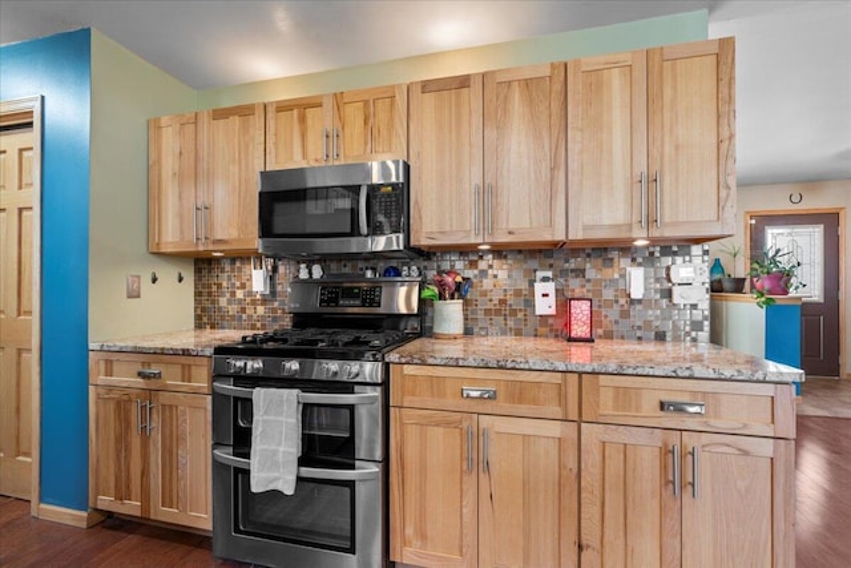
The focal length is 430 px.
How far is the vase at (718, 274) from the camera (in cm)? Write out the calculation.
Edges: (717, 257), (717, 292)
Real size ≈ 33.9 cm
Size in pixels = 292 - 257 = 35 px
Distance = focal length × real size / size in pixels = 430 × 33.9 / 35 = 416.5 cm
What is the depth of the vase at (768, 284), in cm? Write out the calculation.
Edges: (751, 282), (789, 282)
Real size ≈ 37.4 cm
Size in pixels = 789 - 751 = 38 px
Distance = focal length × real size / size in pixels = 430 × 37.4 / 38 = 423.2 cm
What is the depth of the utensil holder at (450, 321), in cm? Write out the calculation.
Edges: (449, 299), (449, 338)
Real size ≈ 19.6 cm
Size in pixels = 338 - 299 = 39 px
Distance = focal length × real size / size in pixels = 430 × 19.6 / 39 = 216.1 cm
